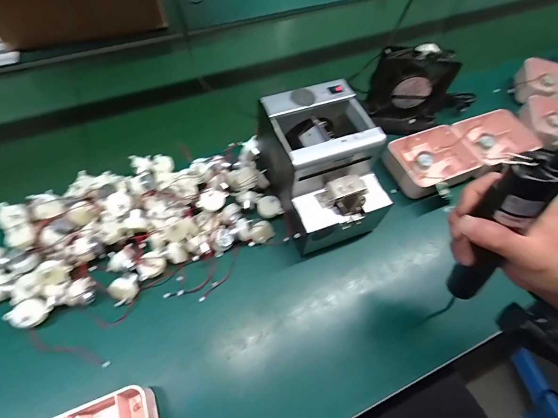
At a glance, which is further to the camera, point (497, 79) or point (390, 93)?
point (497, 79)

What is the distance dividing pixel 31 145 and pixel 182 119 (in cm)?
29.9

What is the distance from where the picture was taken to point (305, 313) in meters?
0.413

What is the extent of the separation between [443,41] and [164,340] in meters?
1.239

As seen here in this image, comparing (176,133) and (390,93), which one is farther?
(176,133)

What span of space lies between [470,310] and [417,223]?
0.149 m

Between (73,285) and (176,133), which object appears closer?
(73,285)

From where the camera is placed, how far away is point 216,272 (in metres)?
0.431

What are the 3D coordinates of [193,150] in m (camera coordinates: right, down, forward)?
(-0.200, -0.137, 0.717)

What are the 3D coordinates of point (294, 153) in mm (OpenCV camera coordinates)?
(18, -64, 354)

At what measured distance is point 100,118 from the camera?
2.171 ft

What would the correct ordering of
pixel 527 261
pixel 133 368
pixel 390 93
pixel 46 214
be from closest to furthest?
pixel 527 261, pixel 133 368, pixel 46 214, pixel 390 93

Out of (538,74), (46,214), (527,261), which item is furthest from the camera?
(538,74)

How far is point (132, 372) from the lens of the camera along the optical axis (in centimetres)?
37.2

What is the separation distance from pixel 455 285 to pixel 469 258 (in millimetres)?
78

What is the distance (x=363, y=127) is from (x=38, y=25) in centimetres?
72.9

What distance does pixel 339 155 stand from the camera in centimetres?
36.2

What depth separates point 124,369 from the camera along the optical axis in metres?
0.371

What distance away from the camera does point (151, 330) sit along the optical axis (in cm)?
39.3

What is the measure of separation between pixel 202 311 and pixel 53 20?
0.708 metres

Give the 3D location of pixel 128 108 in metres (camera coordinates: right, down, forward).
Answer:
(-0.330, -0.222, 0.672)

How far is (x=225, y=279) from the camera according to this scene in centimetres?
42.8

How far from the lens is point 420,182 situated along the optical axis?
0.480 meters
